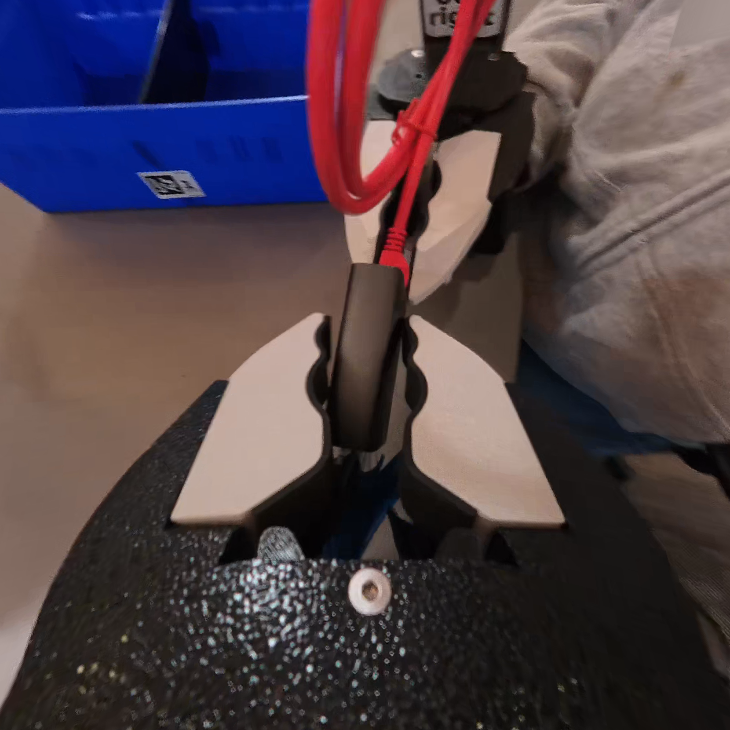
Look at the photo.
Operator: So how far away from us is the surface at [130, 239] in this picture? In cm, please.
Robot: 30.6 centimeters
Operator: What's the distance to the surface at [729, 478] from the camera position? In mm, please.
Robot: 272 millimeters
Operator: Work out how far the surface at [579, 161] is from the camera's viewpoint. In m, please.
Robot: 0.235 meters
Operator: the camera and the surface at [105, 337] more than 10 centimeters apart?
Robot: Yes
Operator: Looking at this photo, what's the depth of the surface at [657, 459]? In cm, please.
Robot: 92.3 centimeters
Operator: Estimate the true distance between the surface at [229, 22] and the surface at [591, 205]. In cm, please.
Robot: 37.6 centimeters
